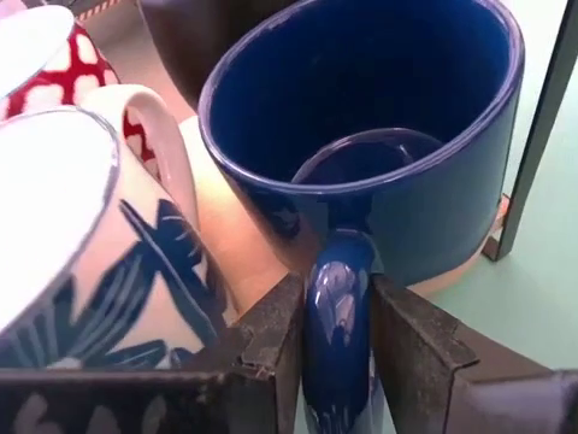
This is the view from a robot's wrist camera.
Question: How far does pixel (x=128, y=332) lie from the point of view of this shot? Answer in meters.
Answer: 0.098

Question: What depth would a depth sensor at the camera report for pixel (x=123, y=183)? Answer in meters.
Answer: 0.095

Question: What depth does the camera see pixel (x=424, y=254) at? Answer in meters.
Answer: 0.127

